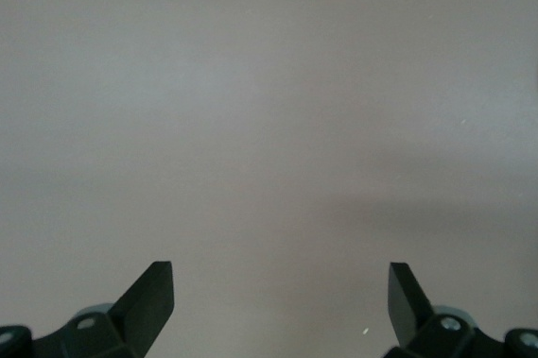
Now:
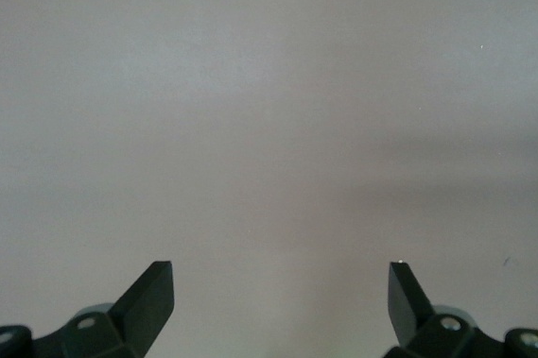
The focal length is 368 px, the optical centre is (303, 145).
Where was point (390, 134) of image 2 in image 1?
[365, 200]
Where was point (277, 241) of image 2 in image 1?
[239, 300]
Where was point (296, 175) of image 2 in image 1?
[266, 233]
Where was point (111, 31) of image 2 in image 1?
[87, 66]
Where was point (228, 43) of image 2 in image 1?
[209, 92]
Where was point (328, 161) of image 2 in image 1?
[300, 221]
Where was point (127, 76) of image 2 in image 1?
[99, 114]
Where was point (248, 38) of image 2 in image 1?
[230, 89]
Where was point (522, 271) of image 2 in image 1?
hidden
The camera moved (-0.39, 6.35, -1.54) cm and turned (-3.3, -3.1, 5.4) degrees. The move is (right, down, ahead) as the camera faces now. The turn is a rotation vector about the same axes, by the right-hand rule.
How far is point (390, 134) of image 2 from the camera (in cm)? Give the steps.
Match in image 1: (365, 200)
Lens distortion: small
Corrected for the turn = (365, 200) rotated by (3.3, 3.1, -5.4) degrees = (389, 172)
Parallax in y = 172 - 134 = 38 px
Pixels from centre = 172 - 145 = 27 px
Depth = (focal length * move down - pixels from centre * move ahead) / parallax = (368 * 6.35 - 27 * (-1.54)) / 38 = (2336.8 - (-41.58)) / 38 = 2378.38 / 38 = 62.6 cm
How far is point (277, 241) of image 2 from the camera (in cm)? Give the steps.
Match in image 1: (239, 300)
Lens distortion: small
Corrected for the turn = (239, 300) rotated by (3.3, 3.1, -5.4) degrees = (274, 279)
Parallax in y = 279 - 241 = 38 px
Pixels from centre = 279 - 145 = 134 px
Depth = (focal length * move down - pixels from centre * move ahead) / parallax = (368 * 6.35 - 134 * (-1.54)) / 38 = (2336.8 - (-206.36)) / 38 = 2543.16 / 38 = 66.9 cm
